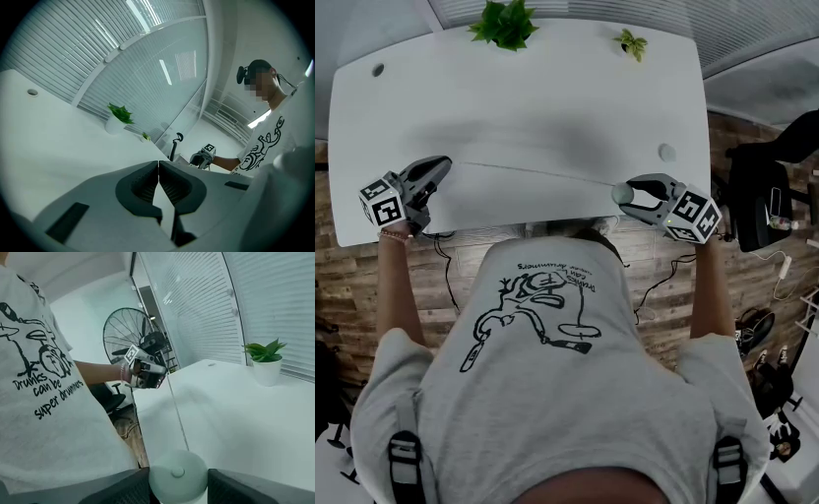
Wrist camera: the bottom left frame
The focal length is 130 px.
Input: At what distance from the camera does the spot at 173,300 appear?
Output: 1.186 m
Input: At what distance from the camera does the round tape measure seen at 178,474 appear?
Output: 0.085 m
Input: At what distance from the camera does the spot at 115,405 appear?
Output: 2.159 m
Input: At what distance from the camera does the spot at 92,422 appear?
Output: 0.226 m
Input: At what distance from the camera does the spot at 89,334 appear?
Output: 2.313 m
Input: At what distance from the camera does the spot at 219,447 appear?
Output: 0.251 m
